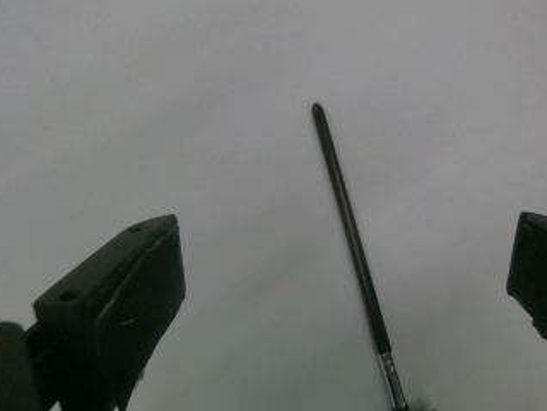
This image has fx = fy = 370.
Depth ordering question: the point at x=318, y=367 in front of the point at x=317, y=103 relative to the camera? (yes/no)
Yes
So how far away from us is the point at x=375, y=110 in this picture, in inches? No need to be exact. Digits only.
7
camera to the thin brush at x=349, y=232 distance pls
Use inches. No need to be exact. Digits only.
6
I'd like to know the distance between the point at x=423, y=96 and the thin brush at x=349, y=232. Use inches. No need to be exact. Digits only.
3
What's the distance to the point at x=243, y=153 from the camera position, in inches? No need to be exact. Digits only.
7
